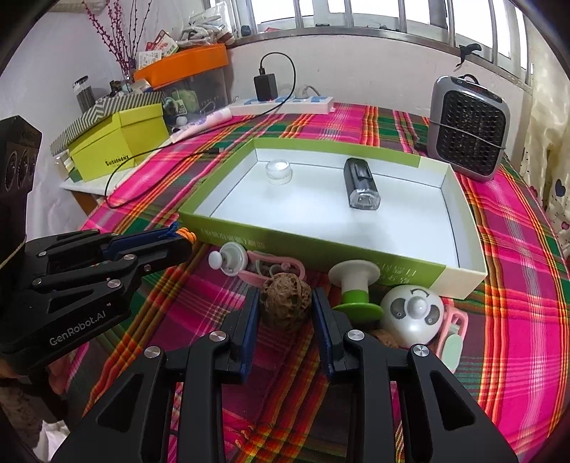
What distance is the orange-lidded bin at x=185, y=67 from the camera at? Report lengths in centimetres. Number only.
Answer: 38.1
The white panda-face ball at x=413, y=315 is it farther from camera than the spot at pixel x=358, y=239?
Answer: no
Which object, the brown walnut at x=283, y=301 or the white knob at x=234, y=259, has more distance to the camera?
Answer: white knob
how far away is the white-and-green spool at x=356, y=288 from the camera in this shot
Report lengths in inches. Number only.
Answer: 4.7
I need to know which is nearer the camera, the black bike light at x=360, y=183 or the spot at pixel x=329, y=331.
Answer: spot at pixel x=329, y=331
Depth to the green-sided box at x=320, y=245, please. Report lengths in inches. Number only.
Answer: 5.2
